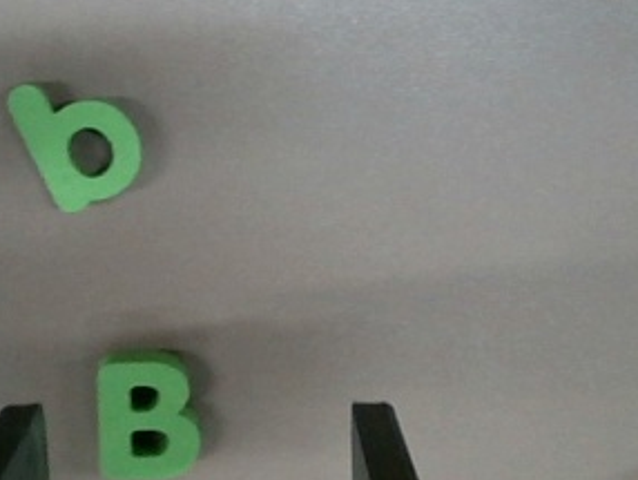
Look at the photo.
Looking through the camera, pixel <471, 206> is about 0.222m away.
The distance separating pixel <1, 188> and pixel <471, 206> is roughly 0.116m.
The camera sees pixel <543, 394> at a depth of 0.238m.
The scene depth at pixel <197, 273> is 0.216m.
The estimated depth of pixel <1, 188> from the camera is 0.204m.
The distance from the camera to pixel <387, 18> is 0.207m.
Pixel <114, 311> sits 0.216m from the camera.
In this image, the depth of pixel <411, 293> is roughly 0.225m.
